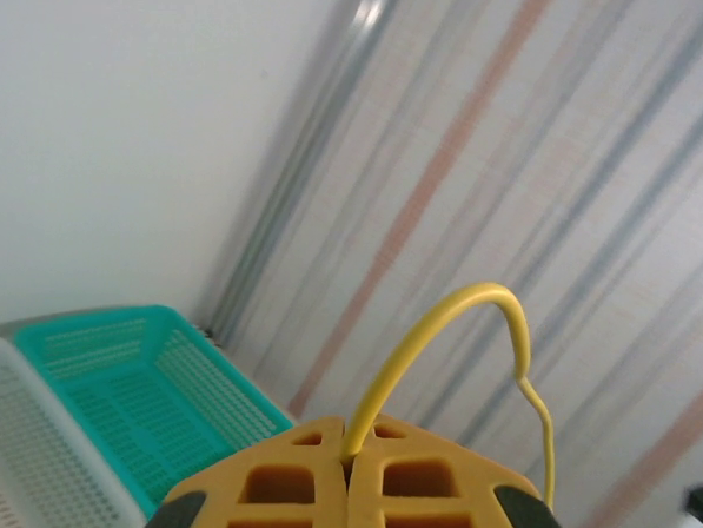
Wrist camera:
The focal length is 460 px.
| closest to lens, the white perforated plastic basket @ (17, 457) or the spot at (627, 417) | the white perforated plastic basket @ (17, 457) |
